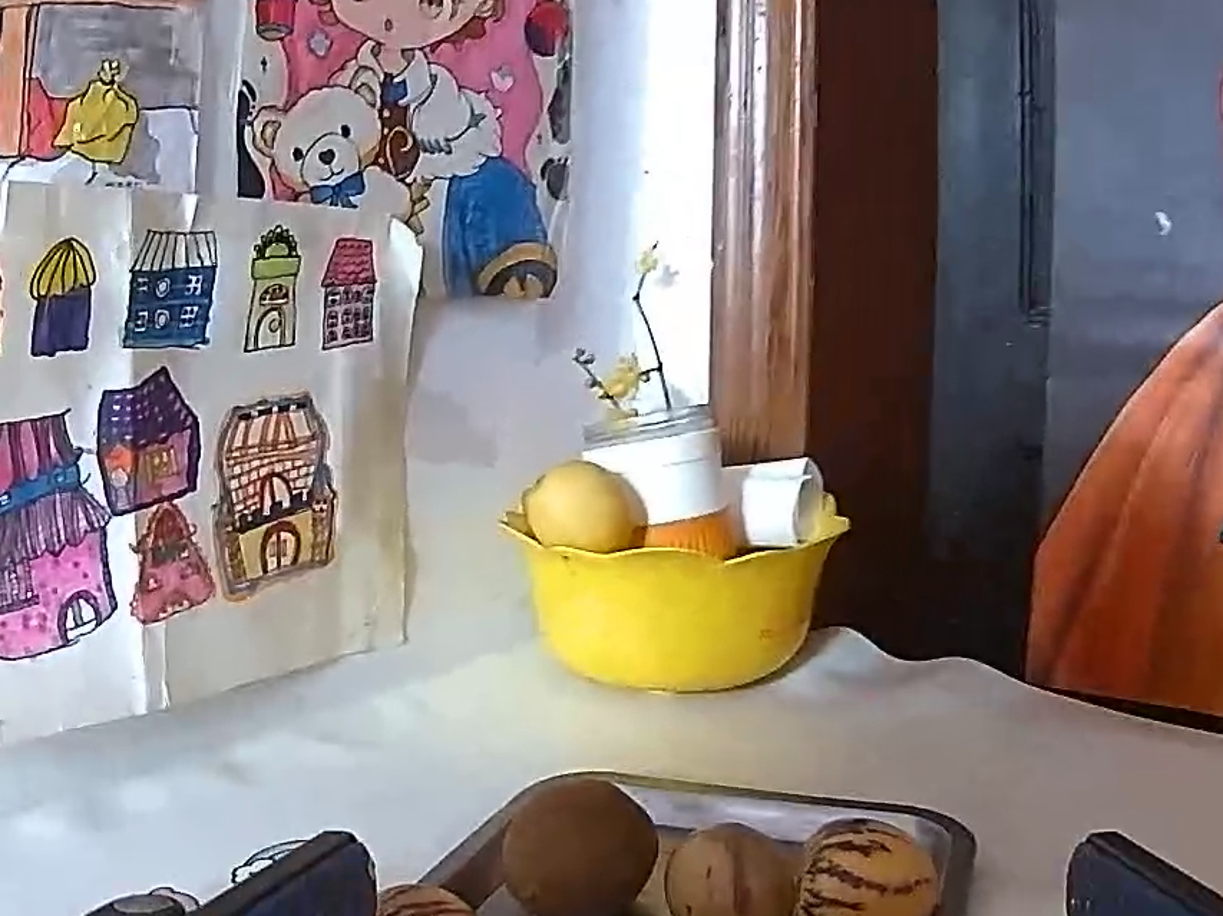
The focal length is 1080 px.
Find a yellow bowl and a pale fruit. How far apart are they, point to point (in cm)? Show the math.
Yellow bowl: pixel (680, 621), depth ≈ 60.3 cm
Pale fruit: pixel (584, 511), depth ≈ 58.5 cm
Difference in the image plane ≈ 8.0 cm
Depth difference = 60.3 - 58.5 = 1.8 cm
Total distance = √(difference in the image plane² + depth difference²) = √(8.0² + 1.8²) = 8.2 cm
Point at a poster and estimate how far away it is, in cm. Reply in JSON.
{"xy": [409, 45], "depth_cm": 57.1}
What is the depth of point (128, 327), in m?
0.454
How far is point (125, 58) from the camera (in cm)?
42.4
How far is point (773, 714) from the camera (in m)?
0.623
